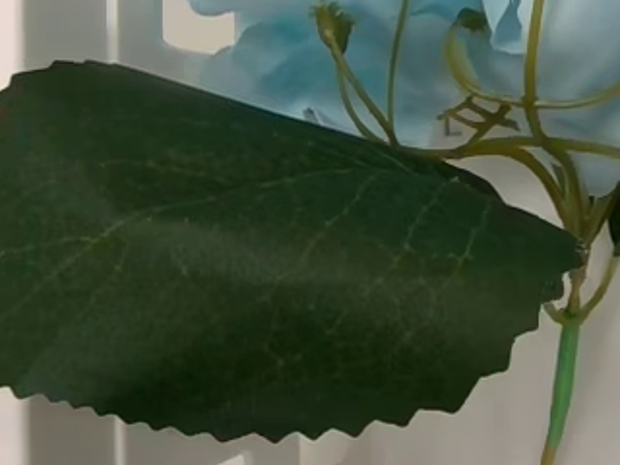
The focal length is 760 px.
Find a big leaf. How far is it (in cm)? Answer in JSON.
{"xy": [109, 241], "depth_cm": 10.4}
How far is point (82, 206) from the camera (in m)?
0.107
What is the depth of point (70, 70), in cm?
12.3
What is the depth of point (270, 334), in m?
0.097
